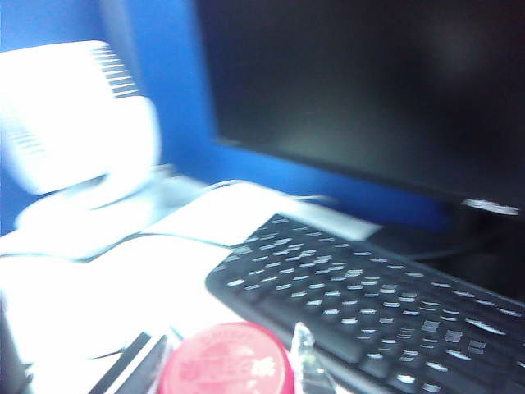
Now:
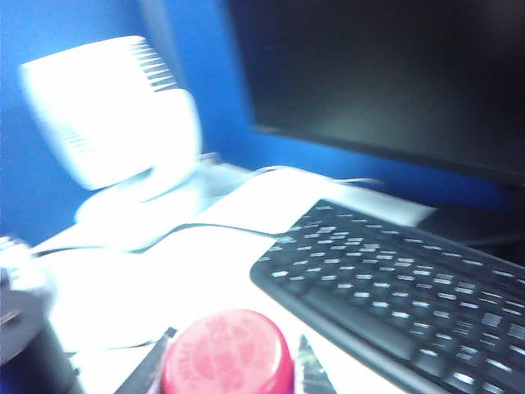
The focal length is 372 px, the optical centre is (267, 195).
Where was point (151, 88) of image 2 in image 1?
[112, 94]
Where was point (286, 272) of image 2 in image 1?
[242, 281]
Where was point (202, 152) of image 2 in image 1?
[158, 163]
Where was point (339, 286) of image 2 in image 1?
[292, 295]
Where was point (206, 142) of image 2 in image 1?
[163, 153]
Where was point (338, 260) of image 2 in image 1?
[292, 270]
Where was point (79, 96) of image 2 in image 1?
[36, 95]
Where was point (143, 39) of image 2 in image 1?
[106, 45]
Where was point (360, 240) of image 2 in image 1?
[313, 252]
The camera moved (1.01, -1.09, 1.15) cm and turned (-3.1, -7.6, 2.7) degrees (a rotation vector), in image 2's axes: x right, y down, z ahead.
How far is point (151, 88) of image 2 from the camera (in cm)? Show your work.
Match in image 1: (112, 94)
Lens distortion: small
Corrected for the turn = (112, 94) rotated by (3.1, 7.6, -2.7) degrees = (160, 83)
Shift in x = 160 - 151 = 9 px, too small to triangulate
Depth ≈ 52.2 cm
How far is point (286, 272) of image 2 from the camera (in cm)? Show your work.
Match in image 1: (242, 281)
Lens distortion: small
Corrected for the turn = (242, 281) rotated by (3.1, 7.6, -2.7) degrees = (295, 260)
Shift in y = 260 - 272 = -12 px
Pixels from centre = 260 - 195 = 65 px
Depth = (focal length × move down - pixels from centre × move ahead) / shift = (372 × (-1.09) - 65 × 1.15) / (-12) = (-405.48 - 74.75) / (-12) = -480.23 / (-12) = 40.0 cm
